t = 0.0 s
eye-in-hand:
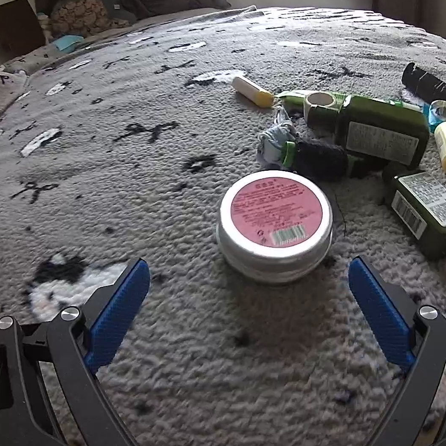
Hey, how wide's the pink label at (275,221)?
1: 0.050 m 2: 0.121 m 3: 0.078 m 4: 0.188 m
1
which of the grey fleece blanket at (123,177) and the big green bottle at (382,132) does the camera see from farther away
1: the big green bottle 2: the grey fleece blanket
2
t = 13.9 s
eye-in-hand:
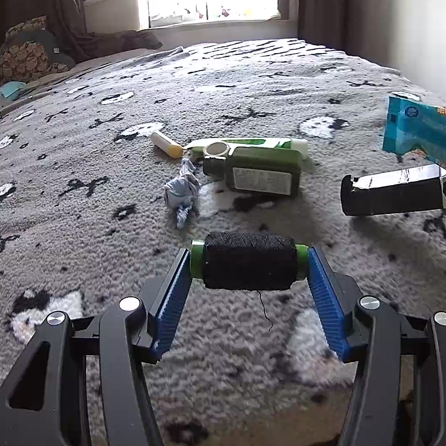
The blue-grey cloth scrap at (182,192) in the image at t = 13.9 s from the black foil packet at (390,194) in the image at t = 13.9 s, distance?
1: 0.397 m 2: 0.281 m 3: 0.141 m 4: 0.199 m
4
